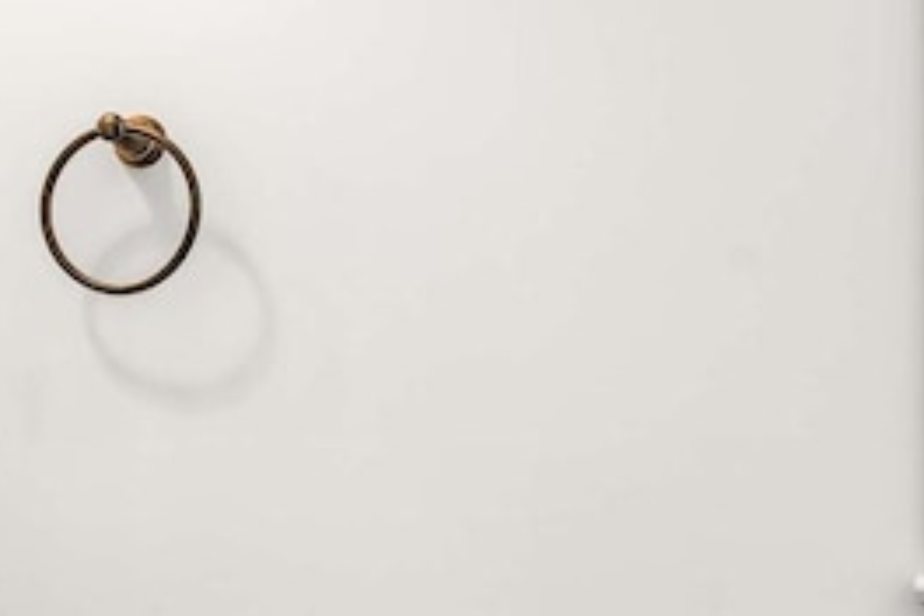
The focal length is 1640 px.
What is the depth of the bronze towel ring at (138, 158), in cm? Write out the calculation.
Opposite edges: (117, 111), (117, 302)
Physical span ≈ 18.4 cm
Apparent span = 302 − 111 = 191 px
Distance = focal length × physical span / apparent span = 1640 × 18.4 / 191 = 158.0 cm
